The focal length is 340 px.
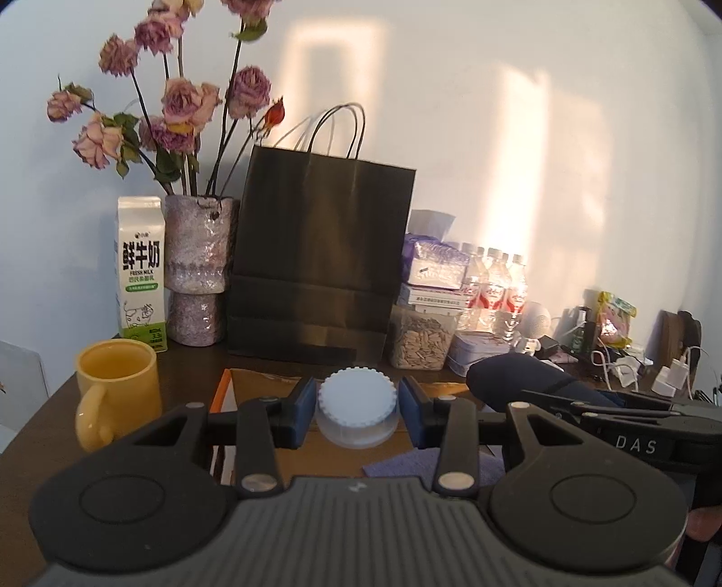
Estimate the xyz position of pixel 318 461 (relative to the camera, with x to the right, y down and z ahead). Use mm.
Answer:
(-41, 163, 316)

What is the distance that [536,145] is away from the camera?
0.617 meters

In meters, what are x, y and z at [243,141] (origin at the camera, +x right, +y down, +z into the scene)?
(-0.199, -0.277, 0.512)

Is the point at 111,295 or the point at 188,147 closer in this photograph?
the point at 188,147

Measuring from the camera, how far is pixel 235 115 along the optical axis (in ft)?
1.209

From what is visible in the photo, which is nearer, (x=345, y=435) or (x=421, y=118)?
(x=345, y=435)

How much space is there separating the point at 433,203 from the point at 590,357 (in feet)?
1.793

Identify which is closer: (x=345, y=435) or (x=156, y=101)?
(x=345, y=435)

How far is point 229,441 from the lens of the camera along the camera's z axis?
9.2cm

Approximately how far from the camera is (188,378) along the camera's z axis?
1.369 feet

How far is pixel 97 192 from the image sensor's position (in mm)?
494

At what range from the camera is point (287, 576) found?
1.42 inches

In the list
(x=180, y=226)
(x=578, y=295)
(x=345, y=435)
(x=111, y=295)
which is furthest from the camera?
(x=578, y=295)

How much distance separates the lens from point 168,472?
0.056 meters

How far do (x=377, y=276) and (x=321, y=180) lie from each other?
0.170 metres

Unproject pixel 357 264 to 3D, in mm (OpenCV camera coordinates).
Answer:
(-3, -57, 514)

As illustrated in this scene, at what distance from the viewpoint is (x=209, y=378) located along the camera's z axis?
1.409 ft

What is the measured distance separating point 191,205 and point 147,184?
190 millimetres

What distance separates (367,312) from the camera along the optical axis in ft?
1.751

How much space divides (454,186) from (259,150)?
0.373 meters

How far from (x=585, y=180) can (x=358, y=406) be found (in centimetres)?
84.5

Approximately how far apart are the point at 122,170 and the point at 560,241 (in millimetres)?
879

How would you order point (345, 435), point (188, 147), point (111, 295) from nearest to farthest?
point (345, 435) < point (188, 147) < point (111, 295)
